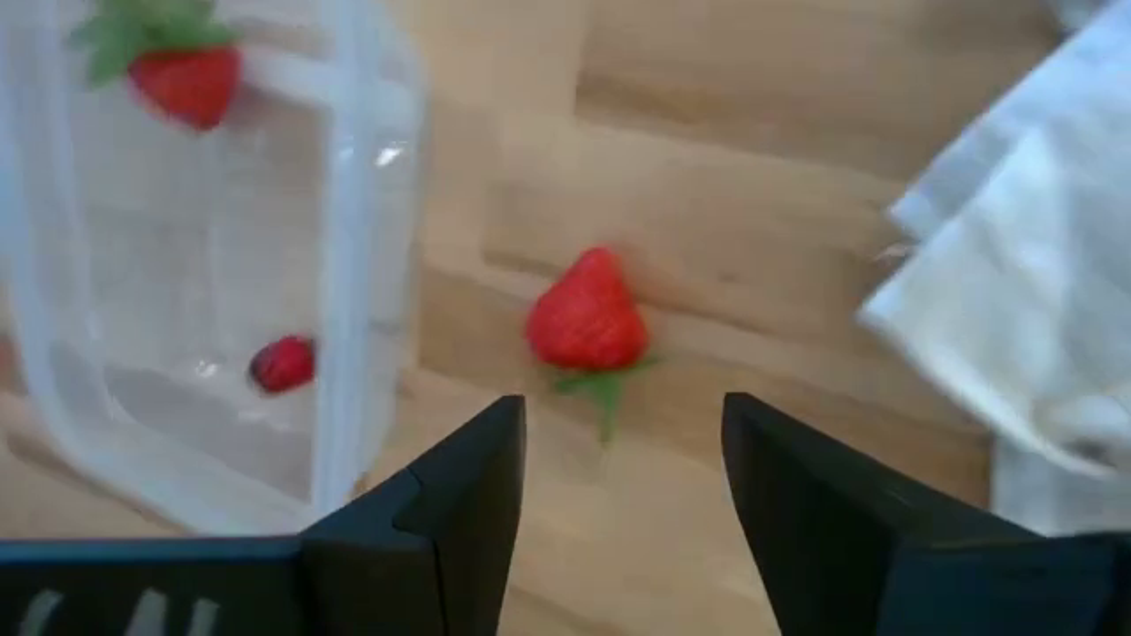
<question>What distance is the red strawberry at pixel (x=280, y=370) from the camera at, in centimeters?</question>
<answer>20.2</answer>
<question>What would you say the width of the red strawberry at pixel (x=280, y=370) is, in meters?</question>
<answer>0.023</answer>
